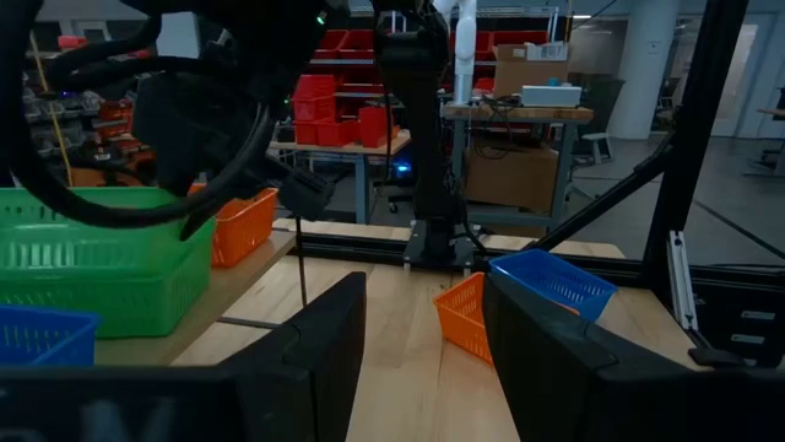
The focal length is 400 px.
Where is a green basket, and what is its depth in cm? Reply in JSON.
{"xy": [129, 275], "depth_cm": 27.8}
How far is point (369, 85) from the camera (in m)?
4.372
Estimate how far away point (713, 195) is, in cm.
392.5
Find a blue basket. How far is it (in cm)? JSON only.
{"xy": [537, 270], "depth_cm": 66.6}
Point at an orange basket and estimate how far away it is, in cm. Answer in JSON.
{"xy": [243, 226], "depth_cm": 41.9}
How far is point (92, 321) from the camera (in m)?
0.226
